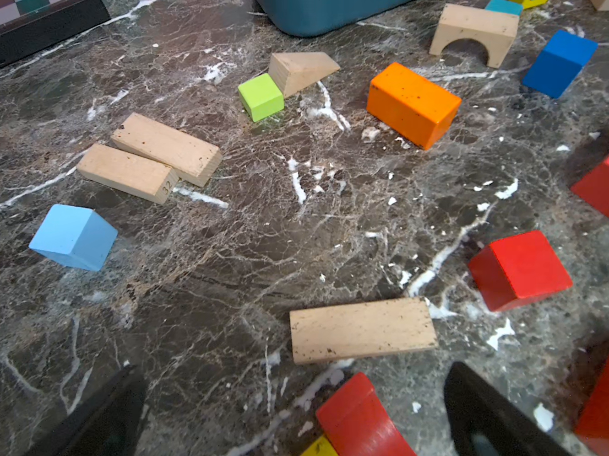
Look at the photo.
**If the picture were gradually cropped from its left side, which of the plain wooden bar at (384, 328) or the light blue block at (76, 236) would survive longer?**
the plain wooden bar

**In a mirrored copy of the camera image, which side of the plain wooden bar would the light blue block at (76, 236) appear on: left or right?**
right

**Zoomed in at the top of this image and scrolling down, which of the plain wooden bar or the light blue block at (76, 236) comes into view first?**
the light blue block

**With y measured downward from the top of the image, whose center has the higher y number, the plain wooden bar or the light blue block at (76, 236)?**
the plain wooden bar

